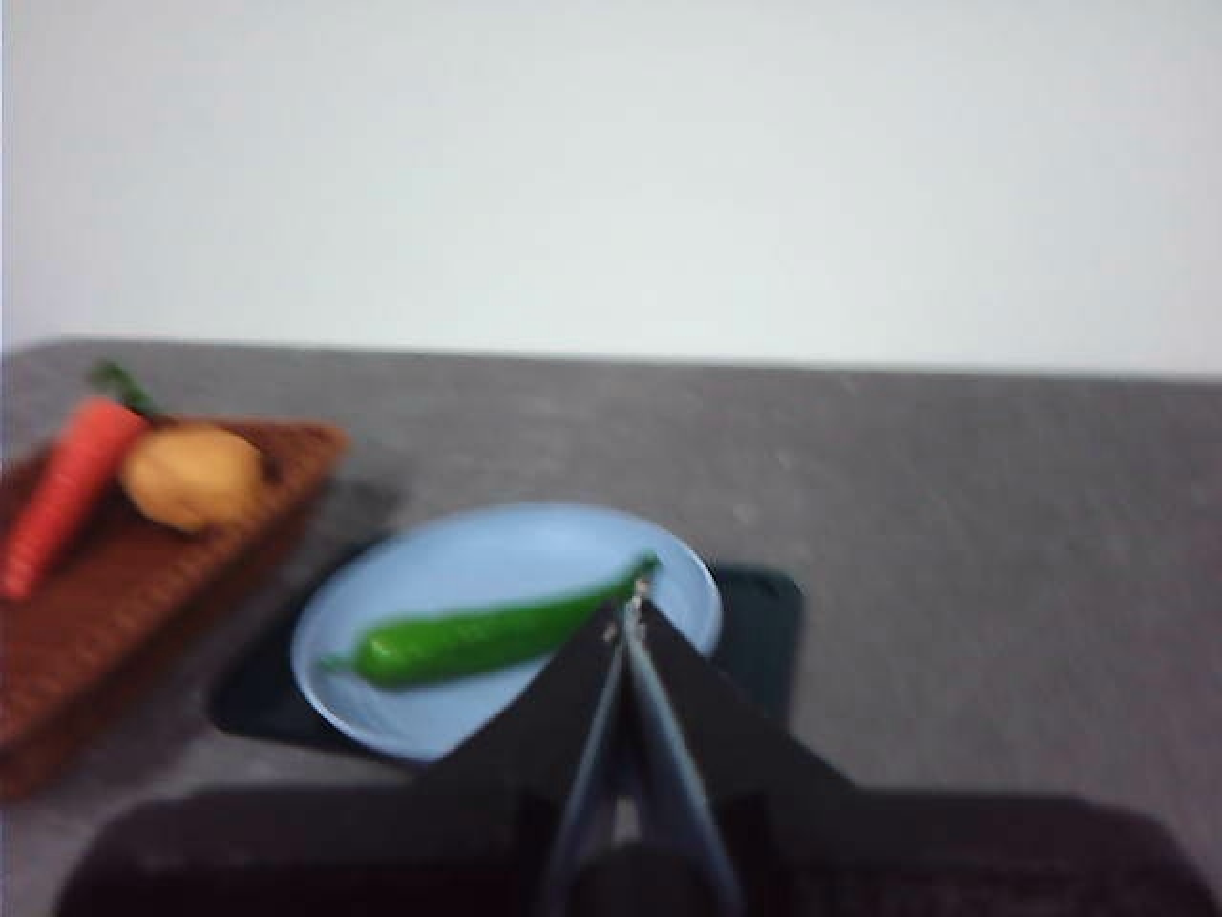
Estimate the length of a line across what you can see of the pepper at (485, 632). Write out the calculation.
True size: about 14.3 cm
Edges: (343, 670), (631, 595)
Size in pixels = sqrt((631 - 343)^2 + (670 - 595)^2) = 298 px
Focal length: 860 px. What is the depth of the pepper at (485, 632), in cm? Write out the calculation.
Depth = focal length * true size / size in pixels = 860 * 14.3 / 298 = 41.3 cm
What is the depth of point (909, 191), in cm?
68.2
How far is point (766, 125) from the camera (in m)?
0.686
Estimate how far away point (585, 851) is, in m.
0.092
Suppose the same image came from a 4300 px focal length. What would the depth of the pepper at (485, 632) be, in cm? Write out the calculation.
Depth = focal length * true size / size in pixels = 4300 * 14.3 / 298 = 206.3 cm
